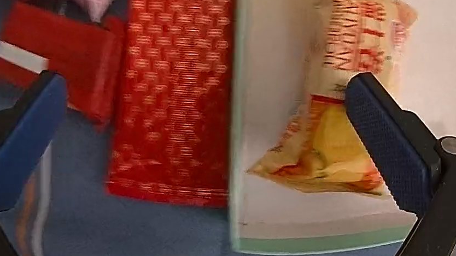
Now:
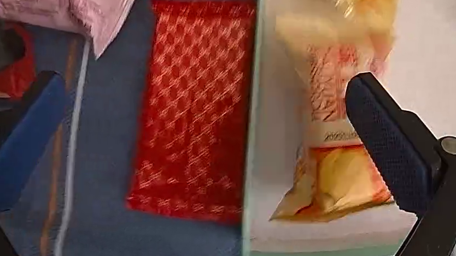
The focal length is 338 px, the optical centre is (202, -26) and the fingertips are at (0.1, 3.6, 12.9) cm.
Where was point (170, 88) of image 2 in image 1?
[148, 59]
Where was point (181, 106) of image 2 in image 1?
[161, 79]
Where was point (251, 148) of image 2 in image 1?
[236, 122]
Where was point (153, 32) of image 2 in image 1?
out of view
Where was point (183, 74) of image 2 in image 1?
[162, 44]
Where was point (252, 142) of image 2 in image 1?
[238, 115]
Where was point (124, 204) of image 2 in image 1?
[104, 189]
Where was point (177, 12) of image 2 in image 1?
out of view
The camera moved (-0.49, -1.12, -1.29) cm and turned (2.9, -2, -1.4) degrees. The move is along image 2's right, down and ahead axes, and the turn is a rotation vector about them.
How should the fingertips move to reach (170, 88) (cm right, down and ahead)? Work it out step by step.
Same point in image 1: (148, 59)
Lens distortion: small
Corrected for the turn = (148, 59) rotated by (-2.9, 2, 1.4) degrees = (157, 76)
Parallax in x = 157 - 170 = -13 px
Pixels from centre = 157 - 202 = -45 px
Depth = (focal length * move right - pixels from centre * move ahead) / parallax = (338 * (-0.49) - (-45) * (-1.29)) / (-13) = (-165.62 - 58.05) / (-13) = -223.67 / (-13) = 17.2 cm
Right of the camera: about -1.7 cm
Down from the camera: about 6.1 cm
Offset = (right, down, depth) - fingertips = (-1.7, 6.1, 17.2) - (0.1, 3.6, 12.9) = (-1.8, 2.5, 4.3) cm
If I closed now, would that point be between the fingertips? no
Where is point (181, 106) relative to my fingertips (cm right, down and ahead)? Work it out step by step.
Same point in image 1: (161, 79)
Lens distortion: too large to triangulate
Depth by eye: about 15.9 cm
Right of the camera: about -1.1 cm
Down from the camera: about 6.6 cm
Offset = (right, down, depth) - fingertips = (-1.1, 6.6, 15.9) - (0.1, 3.6, 12.9) = (-1.2, 3.0, 3.0) cm
If I closed now, would that point be between the fingertips? no
